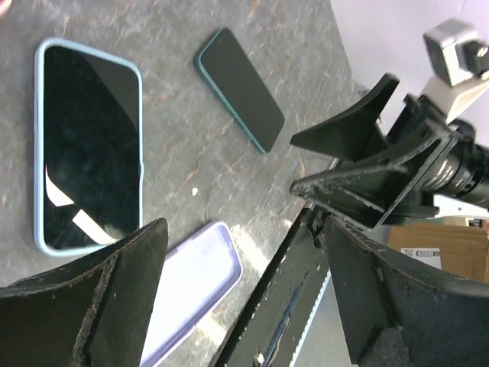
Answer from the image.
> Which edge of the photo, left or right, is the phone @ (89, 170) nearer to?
Left.
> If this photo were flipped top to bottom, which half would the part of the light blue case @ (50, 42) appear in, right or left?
Left.
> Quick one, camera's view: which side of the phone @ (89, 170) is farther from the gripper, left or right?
Left.
